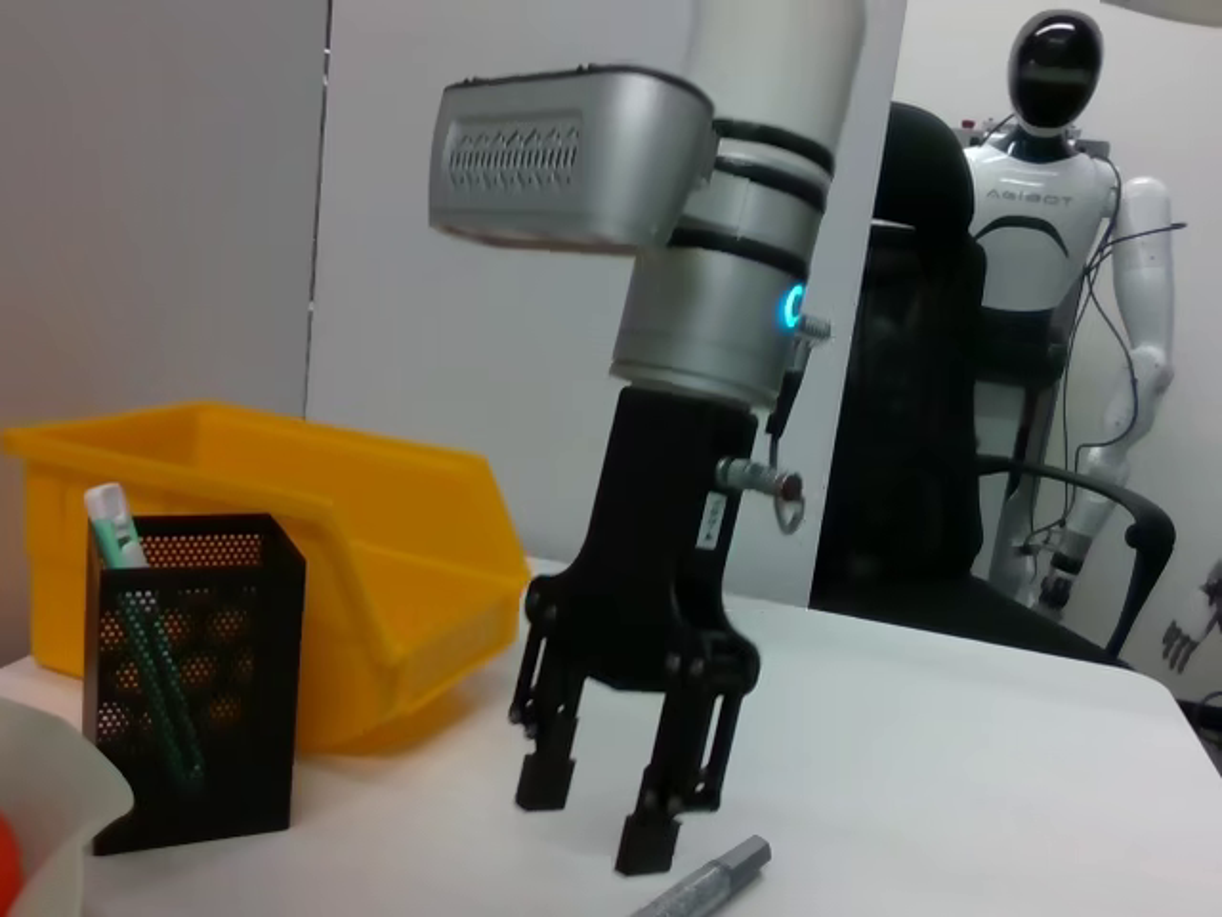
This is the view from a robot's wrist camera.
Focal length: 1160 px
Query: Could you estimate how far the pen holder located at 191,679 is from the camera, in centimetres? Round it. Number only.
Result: 43
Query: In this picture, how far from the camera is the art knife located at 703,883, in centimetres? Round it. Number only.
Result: 43
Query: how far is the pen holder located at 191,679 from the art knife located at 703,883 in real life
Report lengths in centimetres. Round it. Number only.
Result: 20
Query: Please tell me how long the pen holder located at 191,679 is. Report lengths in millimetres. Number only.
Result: 128
